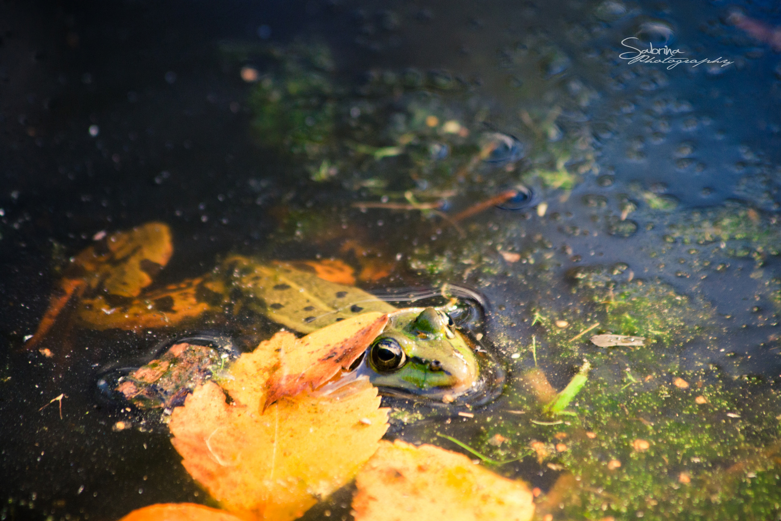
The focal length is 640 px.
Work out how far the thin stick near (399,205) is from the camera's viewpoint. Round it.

Somewhere near 18 centimeters.

